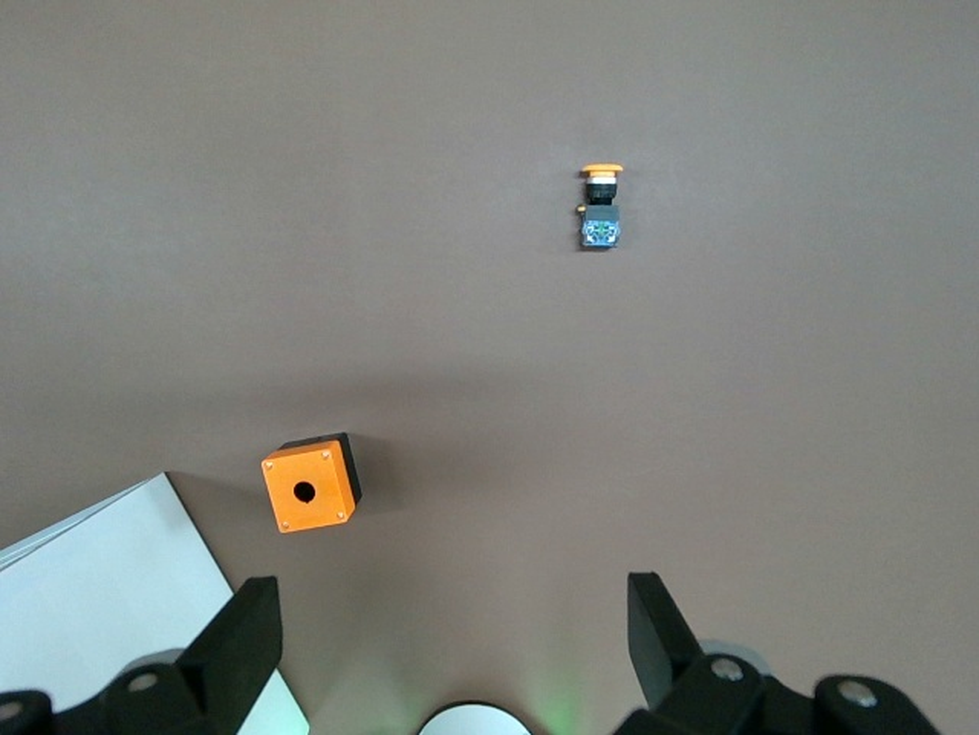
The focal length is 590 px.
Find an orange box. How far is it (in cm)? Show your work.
Location: (311, 473)
Opposite edges: (269, 494), (355, 473)
Size in the image = sqrt((355 - 269)^2 + (494 - 473)^2) = 89 px
Real size ≈ 8.6 cm
Depth = focal length * real size / size in the image = 590 * 8.6 / 89 = 57.0 cm
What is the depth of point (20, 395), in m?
0.637
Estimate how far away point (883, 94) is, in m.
0.562
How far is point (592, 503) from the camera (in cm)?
63.9
